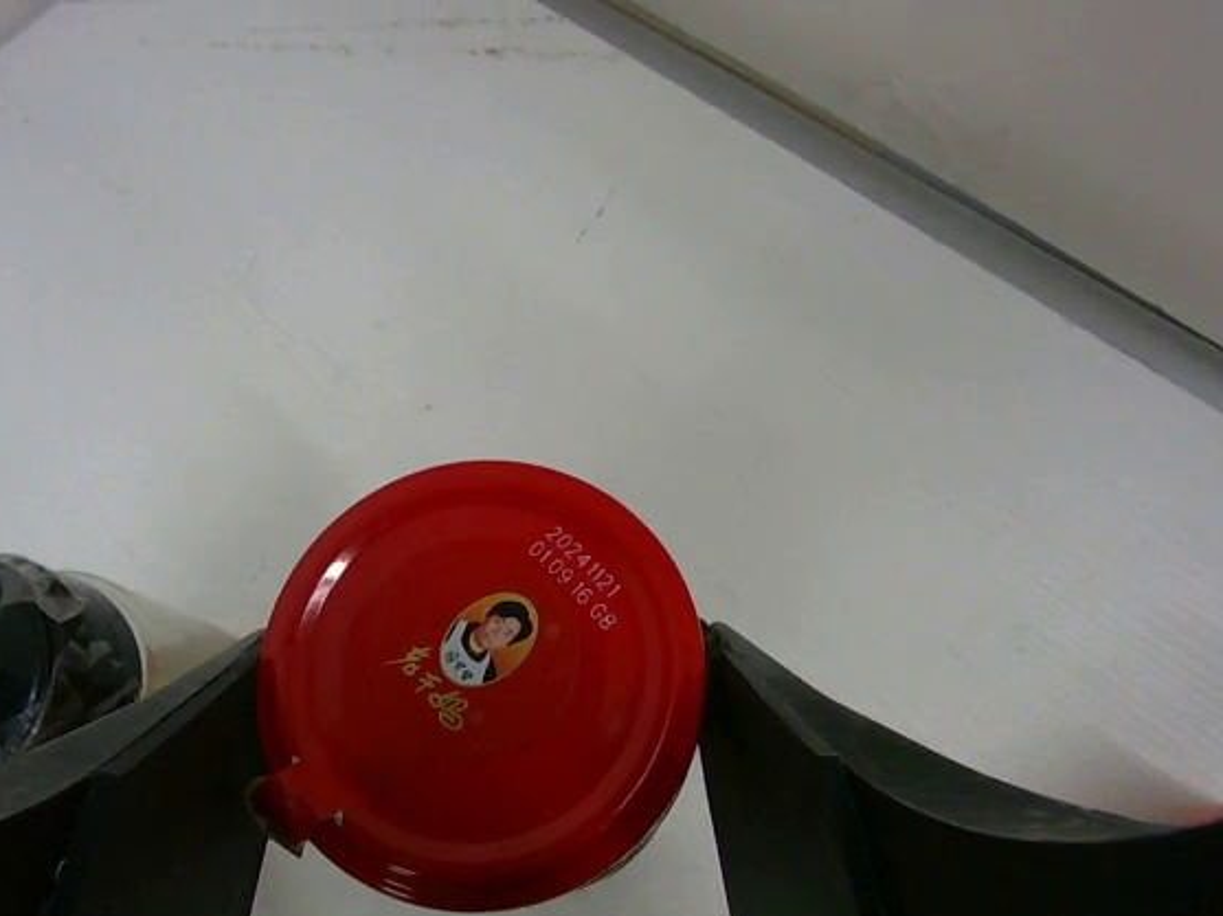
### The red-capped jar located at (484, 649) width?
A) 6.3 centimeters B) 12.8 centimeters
A)

